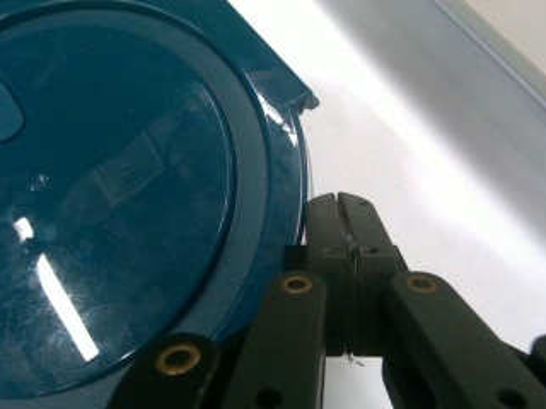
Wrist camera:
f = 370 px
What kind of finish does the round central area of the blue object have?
Glossy and reflective
Depth of the surface at [91, 275] from the viewer? (Unit: millimeters) Number only.
88
What distance separates the round lid at [104, 212] from the camera? (Unit: millimeters) Number only.
90
Length of the straight line joining the surface at [26, 101] and the round lid at [104, 212]? (Unit: millimeters) Number only.
35
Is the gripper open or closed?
The gripper is closed, with its fingertips together.
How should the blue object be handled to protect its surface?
It should be held gently by its outer edge to avoid scratching or smudging the surface.
